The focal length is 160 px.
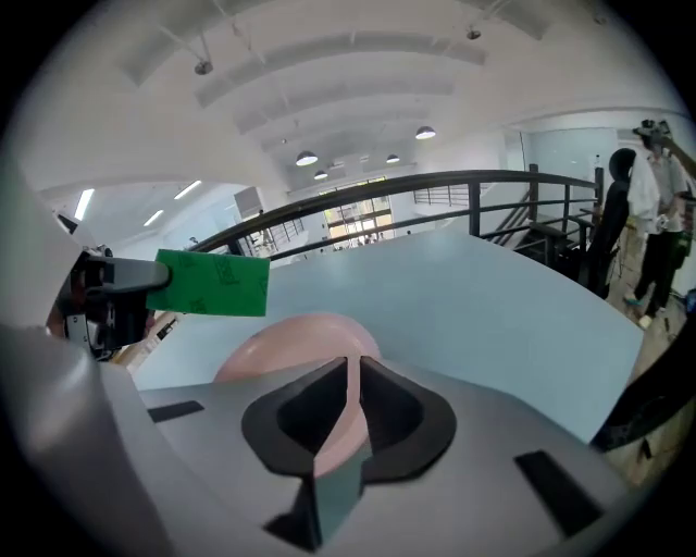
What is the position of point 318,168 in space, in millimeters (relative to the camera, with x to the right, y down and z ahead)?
(-1198, -4191, 5584)

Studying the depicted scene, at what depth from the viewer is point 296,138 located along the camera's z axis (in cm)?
395.3

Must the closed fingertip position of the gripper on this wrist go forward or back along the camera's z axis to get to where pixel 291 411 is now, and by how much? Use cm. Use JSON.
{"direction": "back", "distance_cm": 4.9}

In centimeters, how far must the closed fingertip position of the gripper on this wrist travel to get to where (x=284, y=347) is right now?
20.4

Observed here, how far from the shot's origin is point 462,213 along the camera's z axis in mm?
820

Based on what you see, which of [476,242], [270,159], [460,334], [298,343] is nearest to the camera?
[460,334]

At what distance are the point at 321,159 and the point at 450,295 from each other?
6760mm

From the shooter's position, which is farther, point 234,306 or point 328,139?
point 328,139

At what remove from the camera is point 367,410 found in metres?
0.085

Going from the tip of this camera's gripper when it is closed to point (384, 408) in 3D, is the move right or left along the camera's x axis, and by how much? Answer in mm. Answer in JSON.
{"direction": "right", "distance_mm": 26}

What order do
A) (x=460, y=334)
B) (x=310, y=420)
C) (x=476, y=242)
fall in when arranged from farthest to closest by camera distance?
(x=476, y=242)
(x=460, y=334)
(x=310, y=420)

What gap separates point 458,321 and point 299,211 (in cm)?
78.1

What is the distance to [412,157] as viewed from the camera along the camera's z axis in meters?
5.582

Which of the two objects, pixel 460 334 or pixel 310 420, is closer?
pixel 310 420

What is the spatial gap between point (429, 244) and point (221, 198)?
21.302 ft

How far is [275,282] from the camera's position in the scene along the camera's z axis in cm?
59.8

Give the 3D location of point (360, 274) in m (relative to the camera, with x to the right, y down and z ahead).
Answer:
(0.034, -0.007, 0.487)

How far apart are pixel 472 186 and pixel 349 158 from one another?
20.431ft

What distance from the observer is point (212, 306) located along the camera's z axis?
15.2 centimetres

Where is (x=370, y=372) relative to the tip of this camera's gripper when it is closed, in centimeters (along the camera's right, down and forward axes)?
(1.9, 0.2, -2.0)

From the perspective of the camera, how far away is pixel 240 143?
3.045m

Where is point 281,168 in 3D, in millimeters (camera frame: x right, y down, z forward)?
(-2508, -4012, 5141)

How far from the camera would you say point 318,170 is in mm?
5656

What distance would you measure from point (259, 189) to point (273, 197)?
776 mm

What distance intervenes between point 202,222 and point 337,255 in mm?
6691

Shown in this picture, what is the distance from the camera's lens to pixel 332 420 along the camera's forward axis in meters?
0.082
